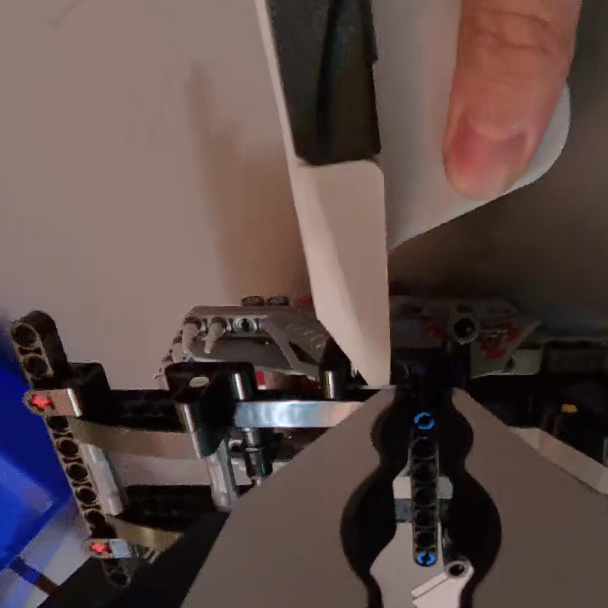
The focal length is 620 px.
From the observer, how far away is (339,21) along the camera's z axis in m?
0.11

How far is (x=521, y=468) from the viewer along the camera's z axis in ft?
0.32

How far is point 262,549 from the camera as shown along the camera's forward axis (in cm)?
8.6

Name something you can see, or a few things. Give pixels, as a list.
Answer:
- half-built lego model (426, 481)

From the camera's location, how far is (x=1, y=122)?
0.28m

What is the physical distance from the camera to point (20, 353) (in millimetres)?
173

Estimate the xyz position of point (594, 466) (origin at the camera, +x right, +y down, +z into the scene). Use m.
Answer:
(0.065, 0.036, 0.125)

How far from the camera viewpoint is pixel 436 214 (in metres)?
0.14

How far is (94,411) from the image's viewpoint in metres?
0.17

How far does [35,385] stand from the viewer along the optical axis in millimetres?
173
